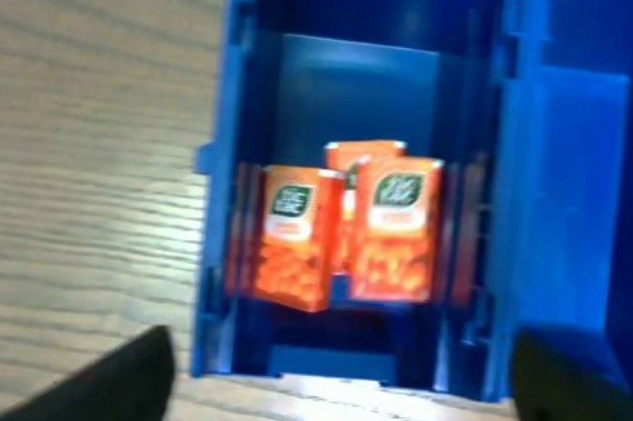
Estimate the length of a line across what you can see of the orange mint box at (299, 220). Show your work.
Physical span: about 6.0 cm
Endpoints: (288, 305), (306, 168)
Span in pixels = sqrt((306 - 288)^2 + (305 - 168)^2) = 138 px
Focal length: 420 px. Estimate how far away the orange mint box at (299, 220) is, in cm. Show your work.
Depth = focal length * physical span / span in pixels = 420 * 6.0 / 138 = 18.3 cm
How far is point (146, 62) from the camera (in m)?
0.21
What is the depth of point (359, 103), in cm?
21.6
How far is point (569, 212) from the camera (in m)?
0.22
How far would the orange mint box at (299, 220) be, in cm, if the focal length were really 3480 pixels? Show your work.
Depth = focal length * physical span / span in pixels = 3480 * 6.0 / 138 = 151.3 cm
